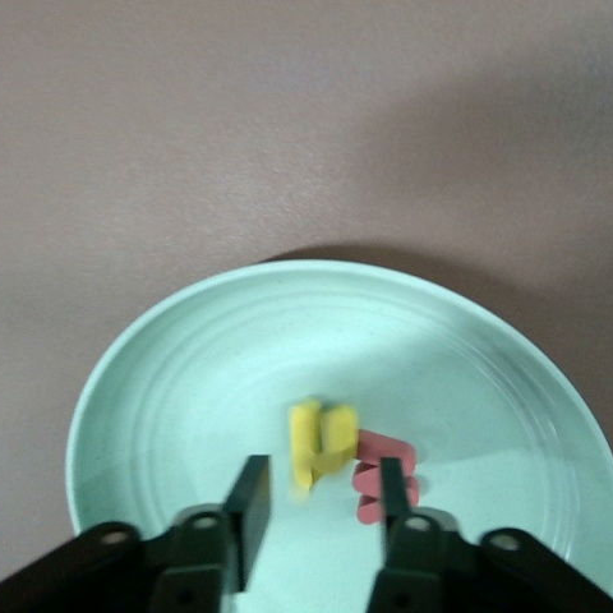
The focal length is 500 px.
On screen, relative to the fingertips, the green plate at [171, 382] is higher.
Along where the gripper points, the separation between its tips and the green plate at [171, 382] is 1.1 in.
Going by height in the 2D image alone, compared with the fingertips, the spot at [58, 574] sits lower.
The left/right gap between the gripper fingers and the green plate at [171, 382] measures 2.3 in to the left.
